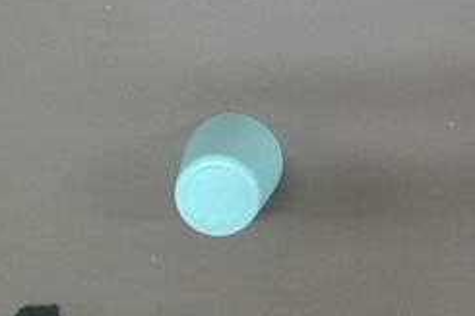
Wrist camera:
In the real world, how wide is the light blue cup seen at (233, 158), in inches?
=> 2.5 inches
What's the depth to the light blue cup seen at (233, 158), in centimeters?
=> 49.2 centimeters
